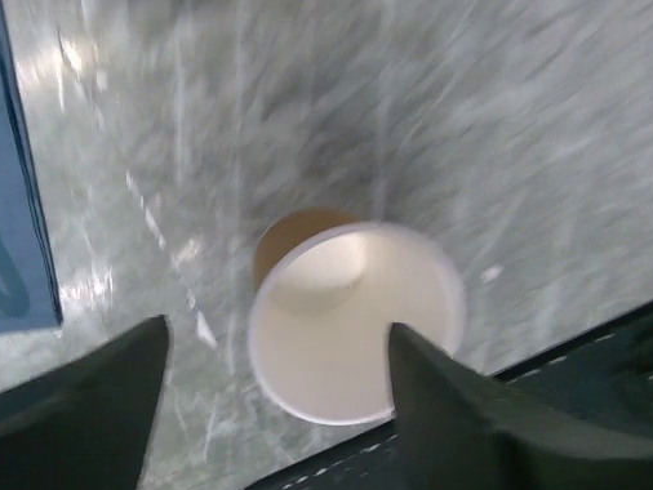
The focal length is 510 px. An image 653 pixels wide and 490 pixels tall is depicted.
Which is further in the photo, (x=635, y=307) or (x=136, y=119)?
(x=635, y=307)

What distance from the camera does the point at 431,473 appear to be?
3.84 inches

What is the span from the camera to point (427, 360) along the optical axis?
10.9 centimetres

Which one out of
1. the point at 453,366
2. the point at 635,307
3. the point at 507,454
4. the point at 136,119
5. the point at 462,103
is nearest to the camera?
the point at 507,454

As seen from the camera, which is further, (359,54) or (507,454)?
(359,54)

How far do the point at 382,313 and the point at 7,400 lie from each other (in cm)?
20.0

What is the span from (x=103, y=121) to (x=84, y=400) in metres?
0.19

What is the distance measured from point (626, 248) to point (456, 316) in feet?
0.64

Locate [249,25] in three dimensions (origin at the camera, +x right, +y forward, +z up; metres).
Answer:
(-0.037, 0.244, 0.105)

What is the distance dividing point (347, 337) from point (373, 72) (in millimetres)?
138

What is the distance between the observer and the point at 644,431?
39.8 centimetres

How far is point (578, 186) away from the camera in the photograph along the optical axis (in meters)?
0.32

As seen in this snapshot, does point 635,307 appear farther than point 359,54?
Yes

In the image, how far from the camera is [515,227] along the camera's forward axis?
0.32 meters

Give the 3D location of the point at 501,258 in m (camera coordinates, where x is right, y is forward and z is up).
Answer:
(0.108, 0.319, -0.009)

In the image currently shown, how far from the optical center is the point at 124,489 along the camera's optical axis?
106 mm

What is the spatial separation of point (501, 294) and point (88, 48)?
27.1 cm

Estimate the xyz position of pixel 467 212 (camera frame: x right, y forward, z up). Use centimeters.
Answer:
(8.3, 30.4, 1.9)

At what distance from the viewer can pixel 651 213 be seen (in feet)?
1.11

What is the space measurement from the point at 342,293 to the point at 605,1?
21.4 centimetres

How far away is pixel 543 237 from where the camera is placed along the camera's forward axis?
323mm

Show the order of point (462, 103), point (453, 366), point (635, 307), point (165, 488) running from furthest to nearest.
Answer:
point (635, 307) → point (165, 488) → point (462, 103) → point (453, 366)

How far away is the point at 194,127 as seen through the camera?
25.0 cm
